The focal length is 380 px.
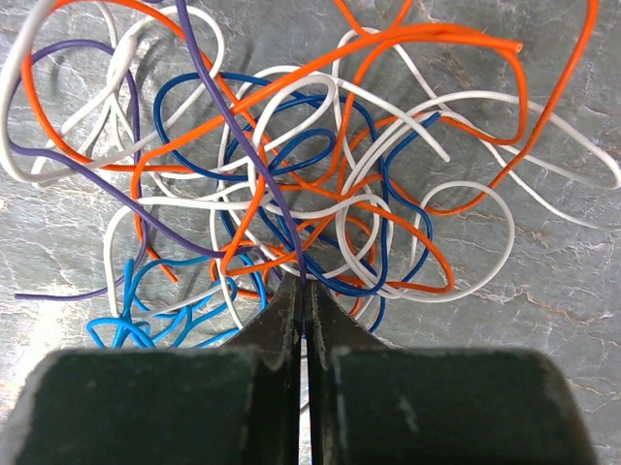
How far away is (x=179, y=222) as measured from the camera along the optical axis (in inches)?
5.61

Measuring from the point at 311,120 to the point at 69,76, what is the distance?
0.080 metres

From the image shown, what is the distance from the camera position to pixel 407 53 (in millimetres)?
125

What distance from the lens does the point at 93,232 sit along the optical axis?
0.142 m

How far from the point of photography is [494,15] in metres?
0.123

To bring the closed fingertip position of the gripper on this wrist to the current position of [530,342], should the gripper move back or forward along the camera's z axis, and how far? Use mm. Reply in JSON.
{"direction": "forward", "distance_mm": 27}

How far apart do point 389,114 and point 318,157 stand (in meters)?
0.029

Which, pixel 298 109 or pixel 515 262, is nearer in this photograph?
pixel 298 109

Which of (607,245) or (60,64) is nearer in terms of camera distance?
(60,64)

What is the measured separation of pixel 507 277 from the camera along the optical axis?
161 millimetres

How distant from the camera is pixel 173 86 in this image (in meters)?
0.124

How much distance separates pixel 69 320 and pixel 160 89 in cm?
10.2

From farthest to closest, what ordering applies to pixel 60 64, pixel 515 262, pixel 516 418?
pixel 515 262 > pixel 60 64 > pixel 516 418

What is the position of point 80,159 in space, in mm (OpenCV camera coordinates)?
(-75, -24, 123)

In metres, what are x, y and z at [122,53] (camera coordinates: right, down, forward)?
(-0.058, -0.056, 0.117)

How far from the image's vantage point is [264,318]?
0.097m

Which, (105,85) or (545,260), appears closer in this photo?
(105,85)

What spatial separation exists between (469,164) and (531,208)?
34 mm

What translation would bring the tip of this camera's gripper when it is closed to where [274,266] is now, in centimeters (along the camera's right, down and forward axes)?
(-1.1, -0.5, 0.0)

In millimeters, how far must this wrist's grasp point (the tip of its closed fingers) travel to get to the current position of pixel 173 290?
53

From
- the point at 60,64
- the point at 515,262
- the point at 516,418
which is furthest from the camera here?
the point at 515,262

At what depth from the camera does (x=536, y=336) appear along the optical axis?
0.573 feet

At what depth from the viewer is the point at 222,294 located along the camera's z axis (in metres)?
0.155

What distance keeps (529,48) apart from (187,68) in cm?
11.5

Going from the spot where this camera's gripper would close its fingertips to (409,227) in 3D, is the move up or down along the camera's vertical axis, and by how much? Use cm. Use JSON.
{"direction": "up", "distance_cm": 2.0}

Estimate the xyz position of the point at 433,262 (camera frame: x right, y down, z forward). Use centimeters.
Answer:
(5.1, 1.2, 15.6)

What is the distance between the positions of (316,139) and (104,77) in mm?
72
